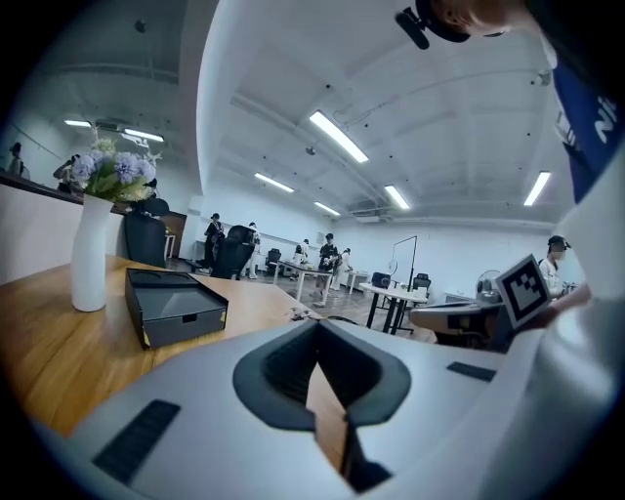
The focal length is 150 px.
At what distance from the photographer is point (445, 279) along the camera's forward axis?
3.500 m

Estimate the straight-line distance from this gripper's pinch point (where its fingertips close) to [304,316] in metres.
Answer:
0.313

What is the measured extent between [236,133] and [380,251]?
5.586 meters

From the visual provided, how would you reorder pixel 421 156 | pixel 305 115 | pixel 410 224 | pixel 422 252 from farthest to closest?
pixel 410 224 > pixel 422 252 > pixel 421 156 > pixel 305 115

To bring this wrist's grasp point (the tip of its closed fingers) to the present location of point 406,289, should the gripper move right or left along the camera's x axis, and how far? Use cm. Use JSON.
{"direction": "right", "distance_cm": 140.8}

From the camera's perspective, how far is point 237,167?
13.386 ft

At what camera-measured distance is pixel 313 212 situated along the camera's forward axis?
6.010 metres

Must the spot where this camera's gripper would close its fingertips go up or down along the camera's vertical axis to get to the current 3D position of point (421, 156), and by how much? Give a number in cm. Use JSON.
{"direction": "up", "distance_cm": 218.2}

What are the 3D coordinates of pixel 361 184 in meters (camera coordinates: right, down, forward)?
(1.386, -1.935, 4.027)

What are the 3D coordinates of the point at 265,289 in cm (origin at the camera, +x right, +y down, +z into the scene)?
(-27.8, 22.5, 79.1)

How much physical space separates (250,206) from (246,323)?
5.021m

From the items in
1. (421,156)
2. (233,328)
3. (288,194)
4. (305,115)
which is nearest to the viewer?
(233,328)

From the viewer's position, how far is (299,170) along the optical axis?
4.101 metres

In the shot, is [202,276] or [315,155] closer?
[202,276]

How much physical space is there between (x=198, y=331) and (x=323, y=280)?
3243 millimetres

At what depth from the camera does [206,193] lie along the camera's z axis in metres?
3.799

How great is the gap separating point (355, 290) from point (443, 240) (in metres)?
3.410

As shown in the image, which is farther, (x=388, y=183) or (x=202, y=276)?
(x=388, y=183)

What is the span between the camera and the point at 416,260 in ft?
13.825

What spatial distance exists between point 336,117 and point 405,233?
163.40 inches

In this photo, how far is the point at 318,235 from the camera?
6230mm

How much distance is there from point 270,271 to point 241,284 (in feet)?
14.647

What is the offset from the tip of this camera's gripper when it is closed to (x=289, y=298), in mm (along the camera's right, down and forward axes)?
(-139, 201, 633)

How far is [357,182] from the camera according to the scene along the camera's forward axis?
12.877 feet

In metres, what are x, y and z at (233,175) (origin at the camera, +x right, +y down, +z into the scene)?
(-2.656, -2.454, 4.206)

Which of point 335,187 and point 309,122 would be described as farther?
point 335,187

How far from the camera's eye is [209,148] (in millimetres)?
2251
